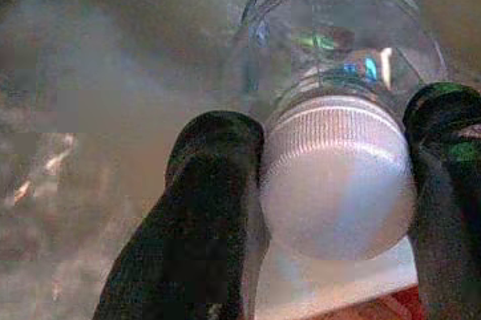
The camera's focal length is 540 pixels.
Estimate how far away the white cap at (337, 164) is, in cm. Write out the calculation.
True span ≈ 2.8 cm
Edges: (337, 96), (337, 259)
Span in pixels = 259 - 96 = 163 px
Depth = focal length * true span / span in pixels = 540 * 2.8 / 163 = 9.3 cm
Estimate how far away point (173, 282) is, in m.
0.061
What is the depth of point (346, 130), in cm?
8.8
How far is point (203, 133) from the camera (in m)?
0.090
